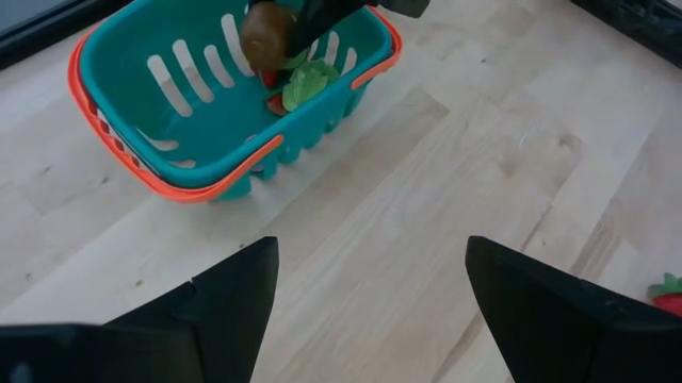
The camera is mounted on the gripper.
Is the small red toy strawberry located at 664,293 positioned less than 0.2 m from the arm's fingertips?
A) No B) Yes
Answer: A)
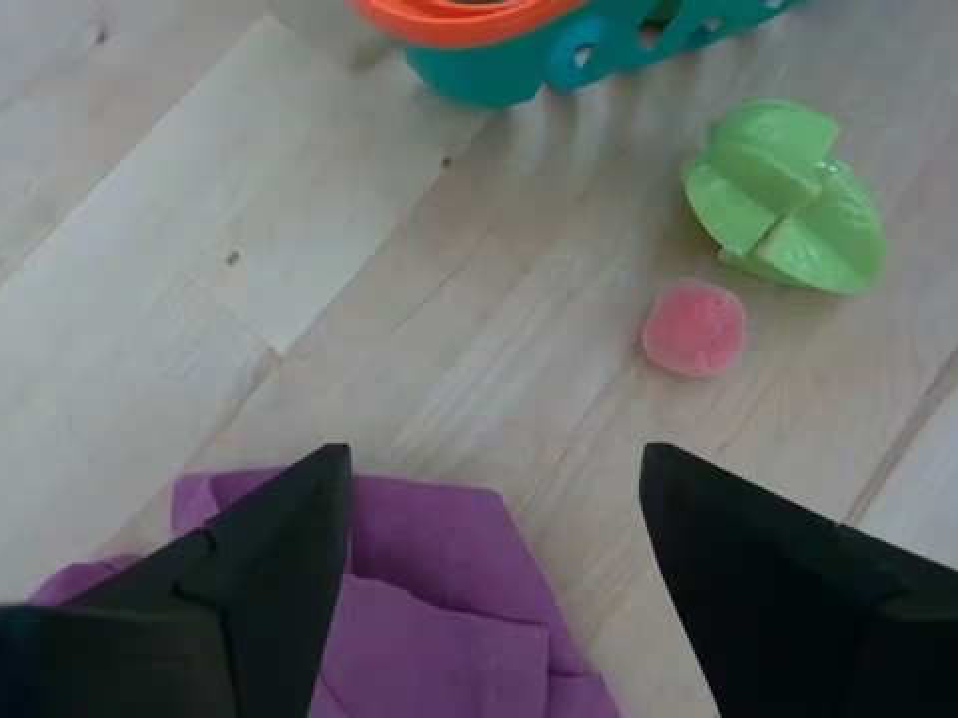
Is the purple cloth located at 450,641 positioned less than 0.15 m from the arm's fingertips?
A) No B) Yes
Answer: B)
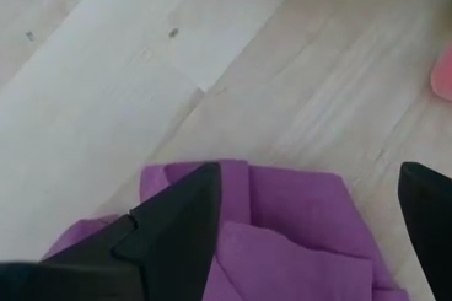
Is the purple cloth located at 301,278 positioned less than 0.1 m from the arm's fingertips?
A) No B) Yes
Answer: B)
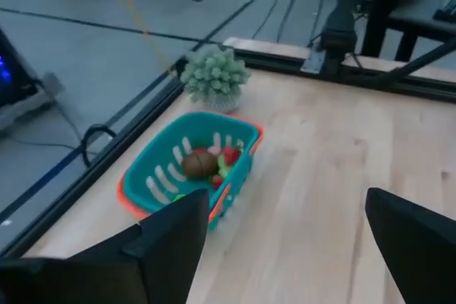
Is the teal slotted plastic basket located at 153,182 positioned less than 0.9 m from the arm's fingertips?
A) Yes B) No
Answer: A)
